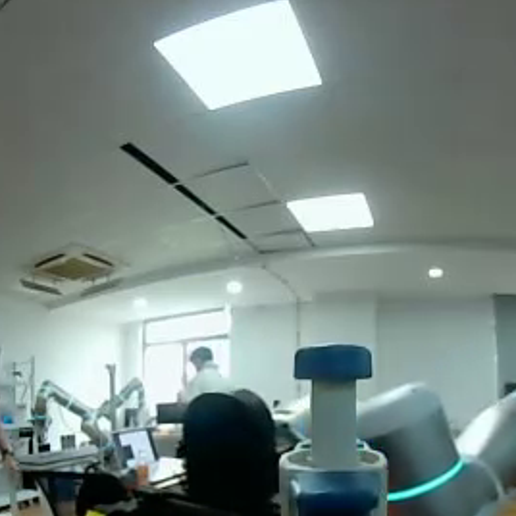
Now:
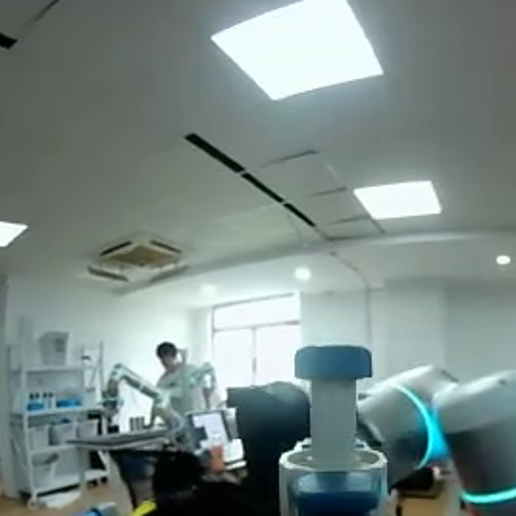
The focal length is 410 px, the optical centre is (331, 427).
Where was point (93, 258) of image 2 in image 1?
[26, 270]
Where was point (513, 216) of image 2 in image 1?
[446, 229]
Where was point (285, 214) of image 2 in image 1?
[217, 227]
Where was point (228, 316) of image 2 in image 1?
[159, 331]
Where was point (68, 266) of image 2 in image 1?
[2, 278]
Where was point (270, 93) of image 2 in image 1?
[207, 103]
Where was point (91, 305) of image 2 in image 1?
[23, 318]
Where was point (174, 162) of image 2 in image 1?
[108, 172]
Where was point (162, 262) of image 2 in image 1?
[95, 275]
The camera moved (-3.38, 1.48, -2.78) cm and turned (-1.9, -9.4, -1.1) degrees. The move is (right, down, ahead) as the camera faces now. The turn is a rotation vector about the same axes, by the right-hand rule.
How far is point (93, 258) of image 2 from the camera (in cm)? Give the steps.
Same point in image 1: (26, 270)
Lens distortion: too large to triangulate
Depth ≈ 355.5 cm
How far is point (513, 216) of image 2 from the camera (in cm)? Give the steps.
Same point in image 1: (446, 229)
Lens distortion: too large to triangulate
Depth ≈ 301.0 cm
